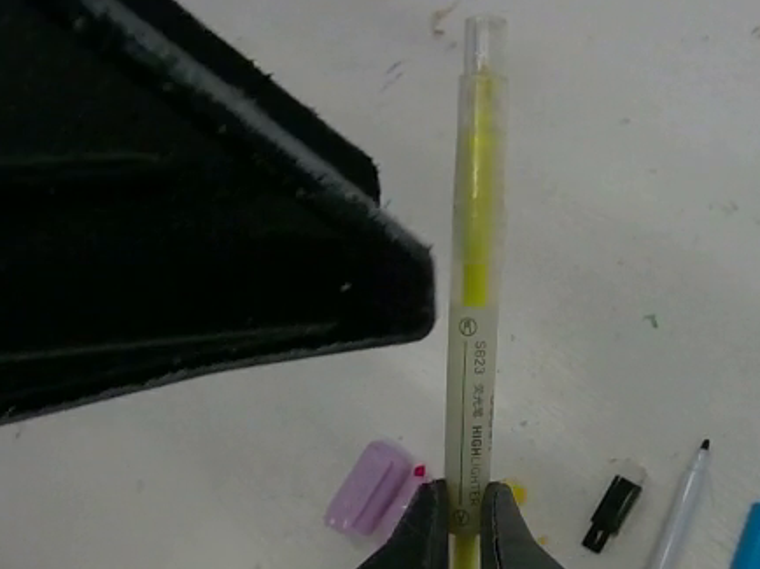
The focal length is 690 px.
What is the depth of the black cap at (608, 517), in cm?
29.0
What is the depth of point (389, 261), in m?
0.086
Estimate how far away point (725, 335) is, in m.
0.310
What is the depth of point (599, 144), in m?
0.357
